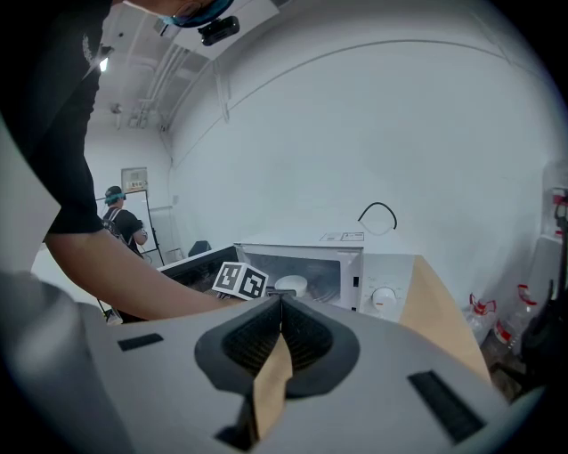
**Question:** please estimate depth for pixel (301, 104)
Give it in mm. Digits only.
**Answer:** 670

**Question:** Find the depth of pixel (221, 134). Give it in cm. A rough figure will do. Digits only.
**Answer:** 106

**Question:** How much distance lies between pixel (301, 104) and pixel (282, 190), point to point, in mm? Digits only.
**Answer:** 581

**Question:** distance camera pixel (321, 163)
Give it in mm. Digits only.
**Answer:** 704

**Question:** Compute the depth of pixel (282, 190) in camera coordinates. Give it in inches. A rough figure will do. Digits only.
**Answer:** 34

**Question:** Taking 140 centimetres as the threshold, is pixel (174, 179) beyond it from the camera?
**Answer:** Yes

